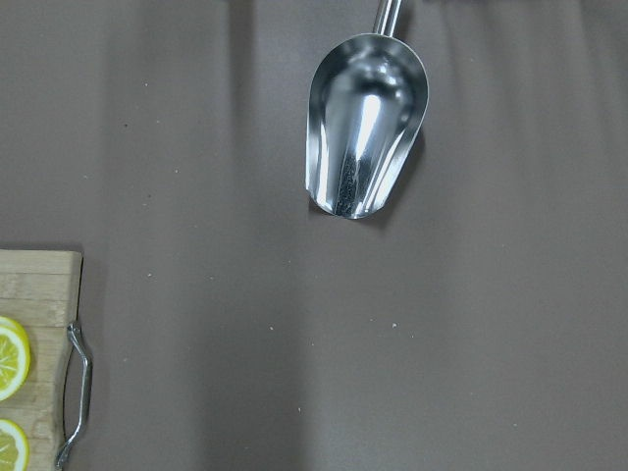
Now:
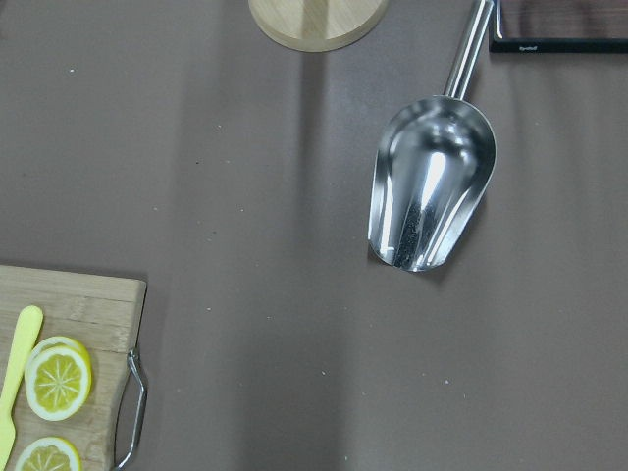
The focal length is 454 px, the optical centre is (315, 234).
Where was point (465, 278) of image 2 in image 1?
[407, 222]
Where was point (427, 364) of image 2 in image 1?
[374, 310]
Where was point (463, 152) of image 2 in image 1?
[398, 93]
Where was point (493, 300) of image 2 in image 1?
[435, 242]
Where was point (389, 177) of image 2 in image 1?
[322, 124]
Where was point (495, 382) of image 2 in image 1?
[441, 321]
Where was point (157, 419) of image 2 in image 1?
[105, 391]
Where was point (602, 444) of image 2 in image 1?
[547, 372]
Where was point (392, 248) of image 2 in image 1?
[331, 197]
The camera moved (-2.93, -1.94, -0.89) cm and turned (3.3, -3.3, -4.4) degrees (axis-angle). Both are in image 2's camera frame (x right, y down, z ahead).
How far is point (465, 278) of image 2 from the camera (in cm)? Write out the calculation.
In image 1: (407, 222)
Lens distortion: small
Without the rotation = (407, 222) rotated by (-3.3, 3.3, 4.4) degrees = (434, 256)
Shift in x = 434 − 465 = -31 px
Pixels from centre = 434 − 315 = 119 px
Depth = (focal length × move right − pixels from centre × move ahead) / shift = (454 × (-2.93) − 119 × (-0.89)) / (-31) = (-1330.22 − (-105.91)) / (-31) = -1224.31 / (-31) = 39.5 cm
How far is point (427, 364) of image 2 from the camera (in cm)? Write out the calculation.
In image 1: (374, 310)
Lens distortion: small
Without the rotation = (374, 310) rotated by (-3.3, 3.3, 4.4) degrees = (394, 343)
Shift in x = 394 − 427 = -33 px
Pixels from centre = 394 − 315 = 79 px
Depth = (focal length × move right − pixels from centre × move ahead) / shift = (454 × (-2.93) − 79 × (-0.89)) / (-33) = (-1330.22 − (-70.31)) / (-33) = -1259.91 / (-33) = 38.2 cm
